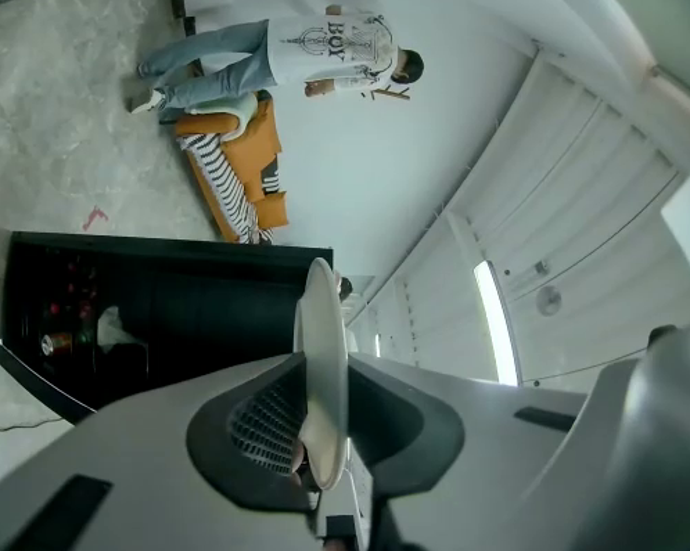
Say the depth of the spot at (x=257, y=97). In centimetres, please.
109.6
Of the spot at (x=351, y=416) and the spot at (x=262, y=158), which one is farther from the camera?
spot at (x=262, y=158)
Of the spot at (x=452, y=252) and the spot at (x=453, y=76), which sits deeper in the scene?
spot at (x=452, y=252)
I'm wondering how far the spot at (x=262, y=158) is from the spot at (x=257, y=97). In centimetres, please.
46.4
Give the depth of the spot at (x=160, y=230) relative to the camera. In centimetres, please.
103.1
